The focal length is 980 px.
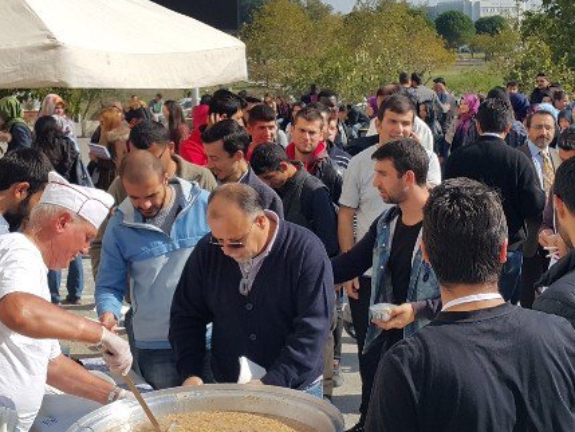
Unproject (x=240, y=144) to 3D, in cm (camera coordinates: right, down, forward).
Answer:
(-30, -45, 620)

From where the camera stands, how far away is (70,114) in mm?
34585

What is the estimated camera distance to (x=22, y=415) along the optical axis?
3542 millimetres

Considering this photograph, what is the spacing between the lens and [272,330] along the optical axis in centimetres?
405

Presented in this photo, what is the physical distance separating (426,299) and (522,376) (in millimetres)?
2206

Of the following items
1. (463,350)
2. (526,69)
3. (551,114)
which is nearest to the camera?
(463,350)

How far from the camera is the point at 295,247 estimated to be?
159 inches

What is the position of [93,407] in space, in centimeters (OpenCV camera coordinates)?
(-77, 76, 388)

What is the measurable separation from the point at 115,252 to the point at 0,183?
683mm

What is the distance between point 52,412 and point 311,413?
133 cm

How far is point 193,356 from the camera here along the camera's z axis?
166 inches

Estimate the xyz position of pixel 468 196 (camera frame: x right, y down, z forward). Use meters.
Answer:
(0.45, -0.05, 2.43)

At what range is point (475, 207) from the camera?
7.89 ft

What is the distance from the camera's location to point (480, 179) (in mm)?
6616

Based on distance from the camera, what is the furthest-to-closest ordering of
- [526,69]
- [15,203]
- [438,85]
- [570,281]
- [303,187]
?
[526,69]
[438,85]
[303,187]
[15,203]
[570,281]

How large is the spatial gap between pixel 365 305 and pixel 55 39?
269cm

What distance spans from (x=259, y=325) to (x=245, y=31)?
42684 mm

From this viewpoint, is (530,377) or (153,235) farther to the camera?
(153,235)

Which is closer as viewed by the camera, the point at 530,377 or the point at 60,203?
the point at 530,377

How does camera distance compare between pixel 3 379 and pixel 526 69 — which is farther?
pixel 526 69

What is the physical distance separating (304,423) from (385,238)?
1.96 meters

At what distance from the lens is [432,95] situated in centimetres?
1616

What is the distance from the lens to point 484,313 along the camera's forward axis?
2.33 metres
